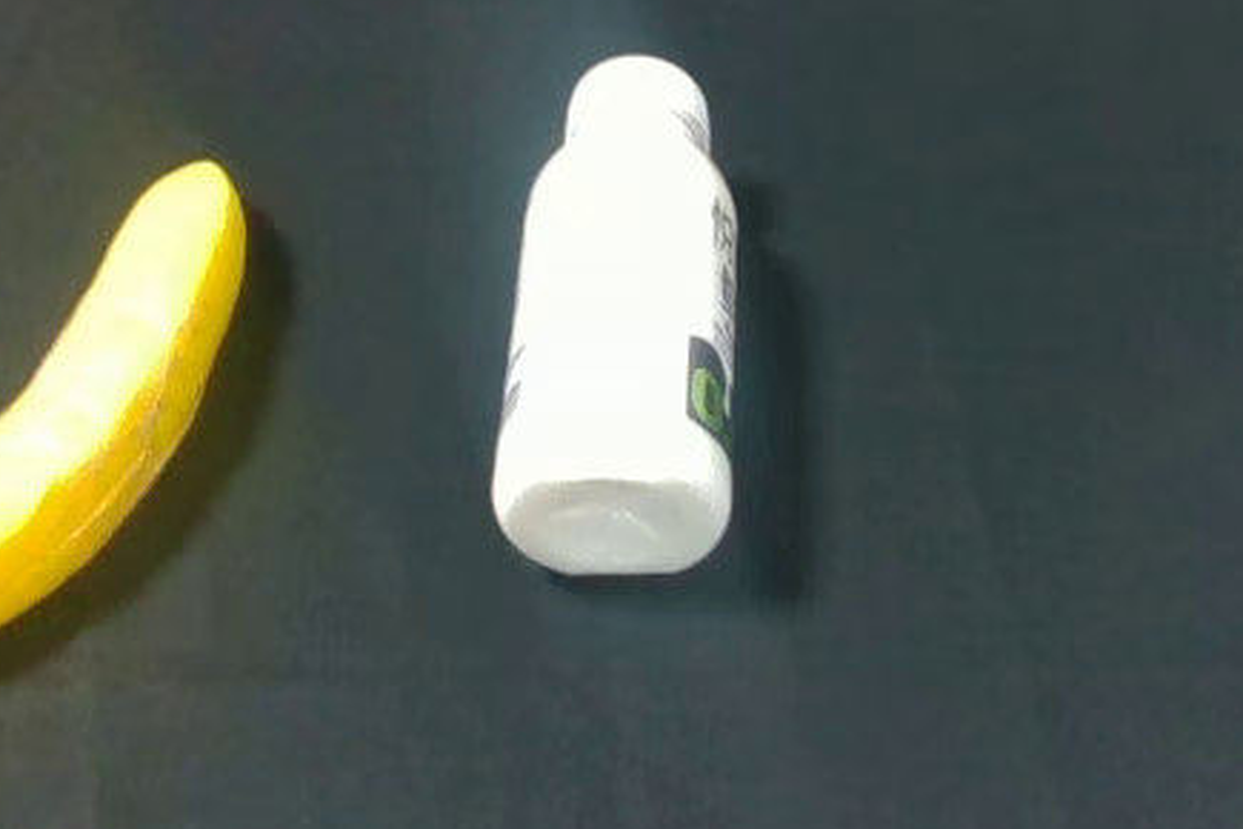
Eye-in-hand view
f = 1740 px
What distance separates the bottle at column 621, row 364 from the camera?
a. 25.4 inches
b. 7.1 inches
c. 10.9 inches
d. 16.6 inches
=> d. 16.6 inches
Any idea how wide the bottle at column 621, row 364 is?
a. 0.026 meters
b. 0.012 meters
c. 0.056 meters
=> c. 0.056 meters
